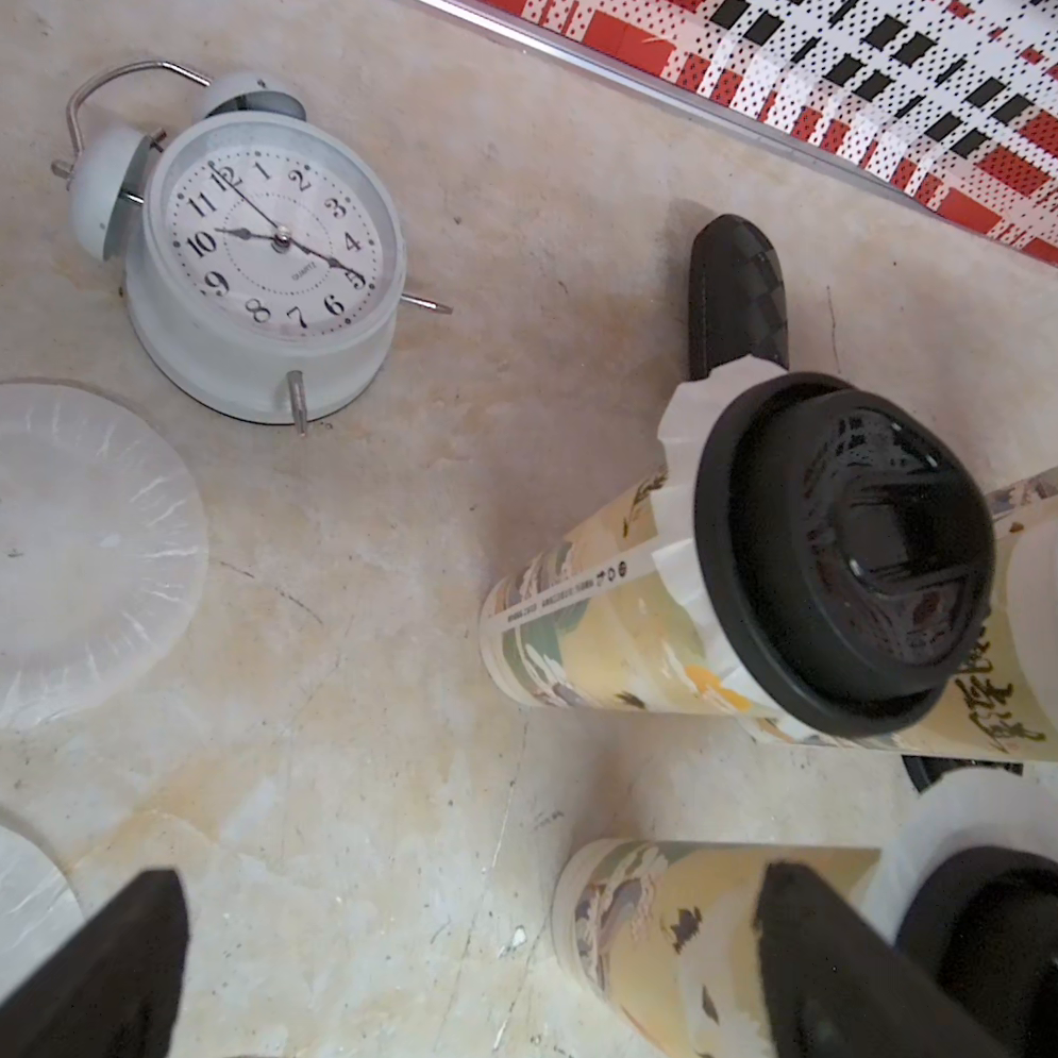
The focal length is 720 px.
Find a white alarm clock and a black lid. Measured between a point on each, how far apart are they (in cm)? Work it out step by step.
White alarm clock: pixel (250, 224), depth ~ 29.1 cm
Black lid: pixel (838, 503), depth ~ 17.3 cm
Gap in the image plane ~ 20.6 cm
Depth gap = 29.1 - 17.3 = 11.8 cm
Straight-line distance = sqrt(gap in the image plane**2 + depth gap**2) = sqrt(20.6**2 + 11.8**2) = 23.7 cm
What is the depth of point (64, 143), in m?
0.314
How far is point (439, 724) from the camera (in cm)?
30.8
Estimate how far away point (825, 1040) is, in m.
0.080
